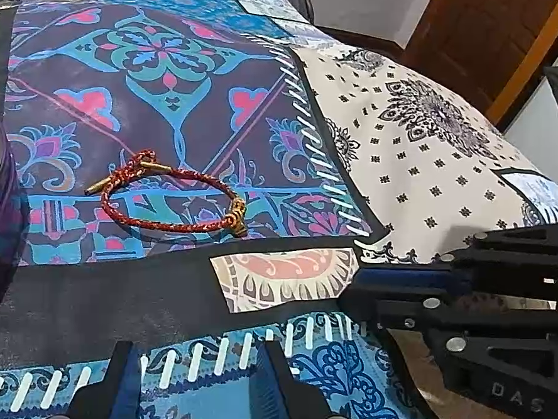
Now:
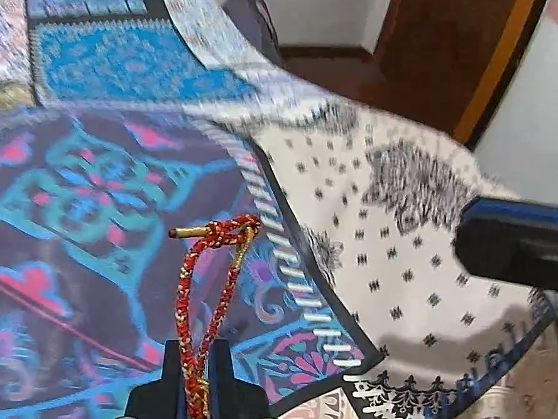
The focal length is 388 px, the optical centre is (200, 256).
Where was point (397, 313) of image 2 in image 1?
[403, 198]
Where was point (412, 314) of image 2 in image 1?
[416, 200]
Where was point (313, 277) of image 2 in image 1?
[333, 159]
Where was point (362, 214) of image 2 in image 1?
[379, 126]
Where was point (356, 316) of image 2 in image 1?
[367, 198]
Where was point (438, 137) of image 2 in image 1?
[453, 94]
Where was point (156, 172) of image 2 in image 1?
[208, 49]
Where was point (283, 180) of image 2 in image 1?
[314, 82]
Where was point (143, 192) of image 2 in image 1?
[197, 58]
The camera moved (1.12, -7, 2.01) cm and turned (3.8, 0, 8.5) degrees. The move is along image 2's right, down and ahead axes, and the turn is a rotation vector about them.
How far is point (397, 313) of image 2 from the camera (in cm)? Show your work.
Match in image 1: (403, 198)
Lens distortion: too large to triangulate
Estimated depth ≈ 18.3 cm
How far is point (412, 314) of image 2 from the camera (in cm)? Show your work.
Match in image 1: (416, 200)
Lens distortion: too large to triangulate
Estimated depth ≈ 17.8 cm
